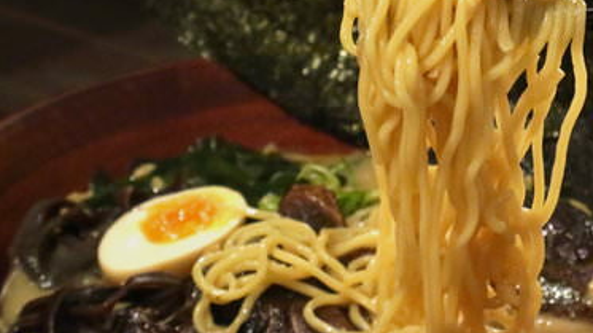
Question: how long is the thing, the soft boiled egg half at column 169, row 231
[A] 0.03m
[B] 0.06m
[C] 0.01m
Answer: [B]

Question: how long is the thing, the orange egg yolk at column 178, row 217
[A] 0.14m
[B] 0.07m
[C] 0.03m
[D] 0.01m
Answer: [C]

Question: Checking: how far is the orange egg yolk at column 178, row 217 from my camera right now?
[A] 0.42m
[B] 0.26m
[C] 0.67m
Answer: [C]

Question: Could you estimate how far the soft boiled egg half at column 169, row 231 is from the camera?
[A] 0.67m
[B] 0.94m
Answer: [A]

